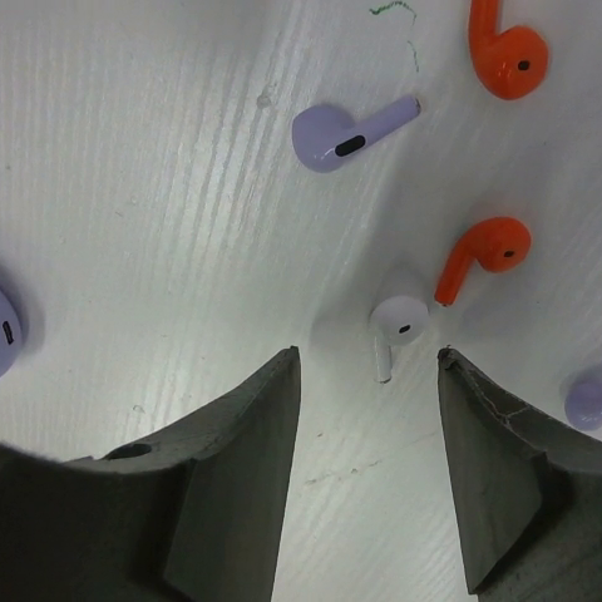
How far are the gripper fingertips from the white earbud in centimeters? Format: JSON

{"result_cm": 1.5}

